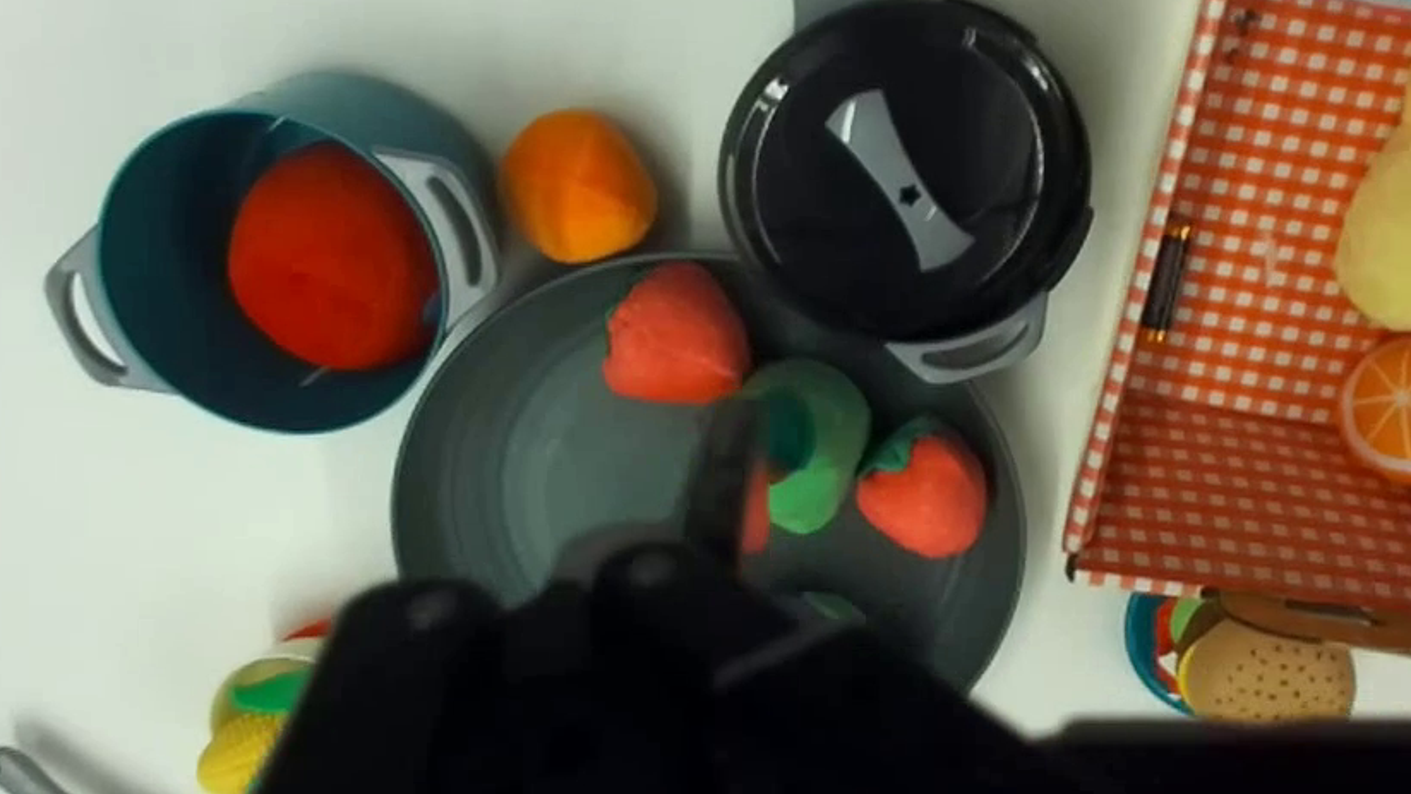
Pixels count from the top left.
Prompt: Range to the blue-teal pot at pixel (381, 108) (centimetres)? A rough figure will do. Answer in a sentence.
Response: From the viewpoint of this photo, the blue-teal pot at pixel (381, 108) is 44 cm away.

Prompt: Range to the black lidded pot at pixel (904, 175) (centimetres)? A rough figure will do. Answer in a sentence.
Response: From the viewpoint of this photo, the black lidded pot at pixel (904, 175) is 38 cm away.

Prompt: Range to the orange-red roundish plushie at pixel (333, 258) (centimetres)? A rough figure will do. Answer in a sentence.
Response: From the viewpoint of this photo, the orange-red roundish plushie at pixel (333, 258) is 41 cm away.

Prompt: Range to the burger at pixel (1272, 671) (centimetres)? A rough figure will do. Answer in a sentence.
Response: From the viewpoint of this photo, the burger at pixel (1272, 671) is 48 cm away.

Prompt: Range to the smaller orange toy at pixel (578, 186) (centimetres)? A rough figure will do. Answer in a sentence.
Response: From the viewpoint of this photo, the smaller orange toy at pixel (578, 186) is 44 cm away.

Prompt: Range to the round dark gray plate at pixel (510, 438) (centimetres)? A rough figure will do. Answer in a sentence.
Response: From the viewpoint of this photo, the round dark gray plate at pixel (510, 438) is 51 cm away.

